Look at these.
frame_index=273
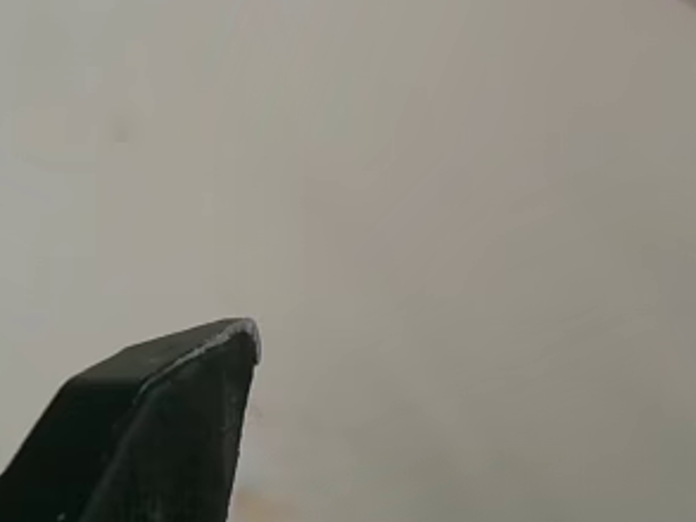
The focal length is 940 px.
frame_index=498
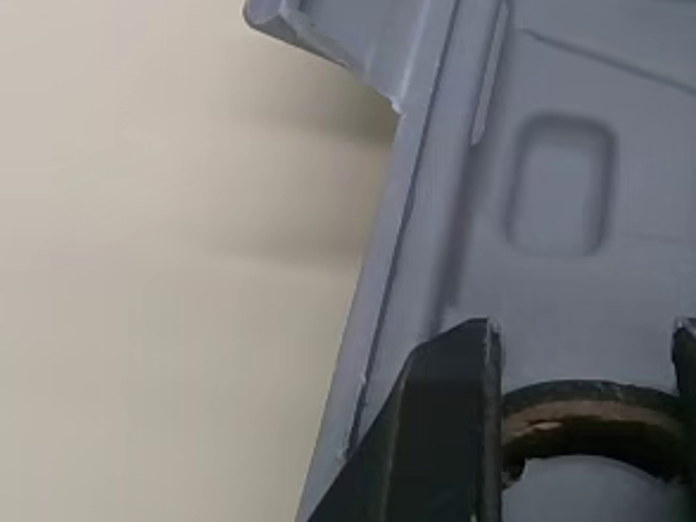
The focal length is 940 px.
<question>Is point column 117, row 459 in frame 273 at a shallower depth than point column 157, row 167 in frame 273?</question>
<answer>yes</answer>
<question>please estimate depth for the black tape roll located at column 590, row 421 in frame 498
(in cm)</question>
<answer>The depth is 10 centimeters.</answer>
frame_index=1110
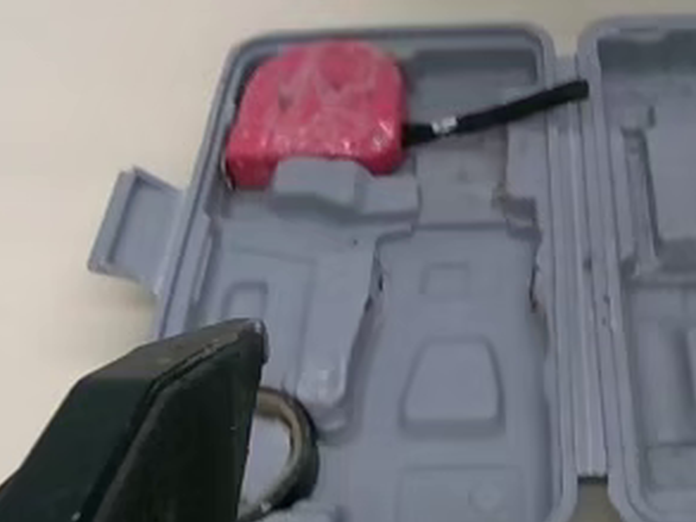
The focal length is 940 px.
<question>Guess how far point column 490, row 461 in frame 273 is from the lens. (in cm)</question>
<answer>Approximately 16 centimeters.</answer>
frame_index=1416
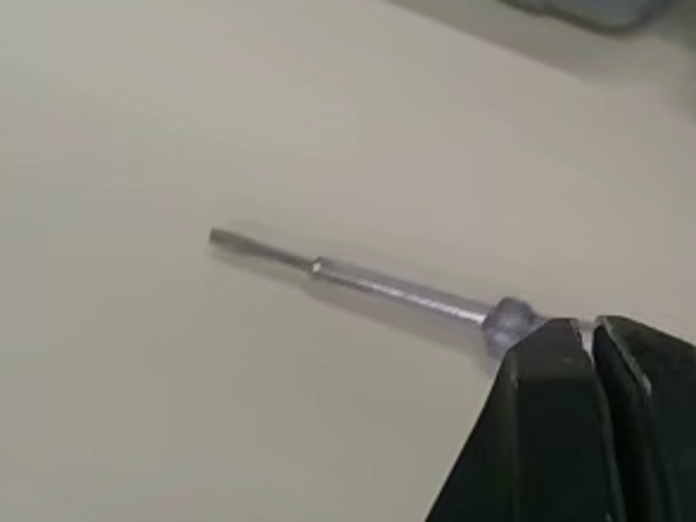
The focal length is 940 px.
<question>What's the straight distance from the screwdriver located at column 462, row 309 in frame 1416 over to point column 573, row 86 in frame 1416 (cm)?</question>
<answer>approx 6 centimeters</answer>
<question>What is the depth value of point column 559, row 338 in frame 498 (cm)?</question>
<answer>It's about 11 centimeters away.</answer>
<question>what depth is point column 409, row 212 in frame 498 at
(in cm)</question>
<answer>It's 11 centimeters away.</answer>
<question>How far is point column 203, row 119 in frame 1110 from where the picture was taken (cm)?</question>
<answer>Approximately 37 centimeters.</answer>
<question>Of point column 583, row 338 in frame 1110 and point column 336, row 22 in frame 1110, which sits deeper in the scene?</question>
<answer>Point column 336, row 22 in frame 1110 is the farther one.</answer>
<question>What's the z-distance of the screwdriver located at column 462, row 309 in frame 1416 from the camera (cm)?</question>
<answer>Depth: 19 centimeters.</answer>
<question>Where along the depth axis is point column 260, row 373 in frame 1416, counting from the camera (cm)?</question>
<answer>Close to 19 centimeters.</answer>
